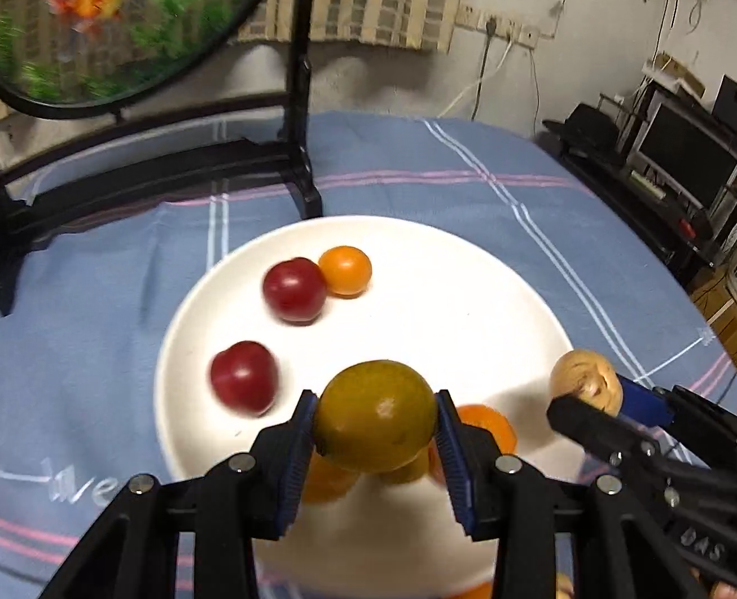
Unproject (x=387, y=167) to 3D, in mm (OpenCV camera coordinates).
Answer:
(22, -151, 378)

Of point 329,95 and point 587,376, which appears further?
point 329,95

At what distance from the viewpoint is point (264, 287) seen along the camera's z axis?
0.21m

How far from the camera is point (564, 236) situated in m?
0.34

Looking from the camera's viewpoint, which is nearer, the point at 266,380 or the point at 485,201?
the point at 266,380

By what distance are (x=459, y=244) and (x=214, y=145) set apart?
0.792 feet

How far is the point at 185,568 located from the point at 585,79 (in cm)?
161.3

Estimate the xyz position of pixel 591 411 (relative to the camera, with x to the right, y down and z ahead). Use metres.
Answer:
(0.091, 0.045, 0.115)

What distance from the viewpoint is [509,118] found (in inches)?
41.27

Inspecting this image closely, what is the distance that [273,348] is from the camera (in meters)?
0.21

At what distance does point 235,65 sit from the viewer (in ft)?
2.31

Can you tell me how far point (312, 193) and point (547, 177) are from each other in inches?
13.33

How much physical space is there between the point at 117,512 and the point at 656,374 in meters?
0.37

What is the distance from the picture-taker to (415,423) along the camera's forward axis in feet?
0.33

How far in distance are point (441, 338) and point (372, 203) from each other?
0.529ft

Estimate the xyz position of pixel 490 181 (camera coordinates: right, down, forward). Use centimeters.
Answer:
(14.7, -14.3, 38.4)

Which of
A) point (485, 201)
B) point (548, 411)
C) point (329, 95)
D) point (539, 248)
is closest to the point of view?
point (548, 411)

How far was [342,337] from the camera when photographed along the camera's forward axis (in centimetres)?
22.7

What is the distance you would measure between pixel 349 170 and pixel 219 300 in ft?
0.74

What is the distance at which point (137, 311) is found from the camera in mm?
212

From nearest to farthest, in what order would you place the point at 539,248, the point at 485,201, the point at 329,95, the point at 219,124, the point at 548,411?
the point at 548,411 → the point at 539,248 → the point at 485,201 → the point at 219,124 → the point at 329,95

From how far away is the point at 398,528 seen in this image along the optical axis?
0.15m

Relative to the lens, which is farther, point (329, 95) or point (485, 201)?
point (329, 95)
